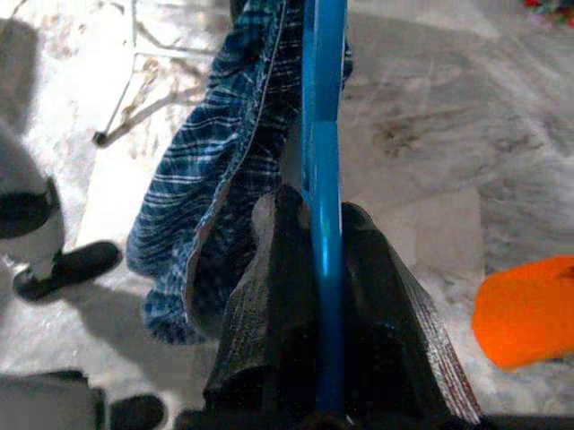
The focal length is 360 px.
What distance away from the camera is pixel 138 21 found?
1.108 meters

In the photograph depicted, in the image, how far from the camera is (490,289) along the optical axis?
88.1cm

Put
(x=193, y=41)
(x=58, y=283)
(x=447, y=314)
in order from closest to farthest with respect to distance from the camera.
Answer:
(x=58, y=283), (x=447, y=314), (x=193, y=41)

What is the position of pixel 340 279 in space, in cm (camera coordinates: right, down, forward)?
(1.0, 1.2, 6.6)

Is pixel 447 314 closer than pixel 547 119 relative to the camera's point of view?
Yes

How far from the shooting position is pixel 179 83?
40.37 inches

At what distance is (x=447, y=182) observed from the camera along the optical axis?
1.087 meters

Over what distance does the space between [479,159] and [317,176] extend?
1.271 meters

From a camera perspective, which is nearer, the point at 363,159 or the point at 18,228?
the point at 18,228

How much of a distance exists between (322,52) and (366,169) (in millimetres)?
982

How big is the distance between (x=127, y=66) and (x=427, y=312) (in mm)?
1145

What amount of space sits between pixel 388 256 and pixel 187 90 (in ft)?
3.464

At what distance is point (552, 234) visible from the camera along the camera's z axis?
1088mm

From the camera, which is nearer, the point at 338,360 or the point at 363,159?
the point at 338,360

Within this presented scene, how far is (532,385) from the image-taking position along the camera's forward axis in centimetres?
84.6

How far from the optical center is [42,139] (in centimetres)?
86.3

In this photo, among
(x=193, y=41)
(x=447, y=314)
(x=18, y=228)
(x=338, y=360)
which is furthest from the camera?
(x=193, y=41)

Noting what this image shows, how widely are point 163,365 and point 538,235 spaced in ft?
3.526

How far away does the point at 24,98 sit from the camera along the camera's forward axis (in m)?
0.905

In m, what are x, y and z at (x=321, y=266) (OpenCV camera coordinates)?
(0.006, 0.010, 0.066)

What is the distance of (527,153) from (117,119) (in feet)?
4.275

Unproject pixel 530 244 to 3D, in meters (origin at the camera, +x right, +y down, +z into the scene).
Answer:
(0.706, 0.096, 1.049)

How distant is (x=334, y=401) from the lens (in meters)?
0.062
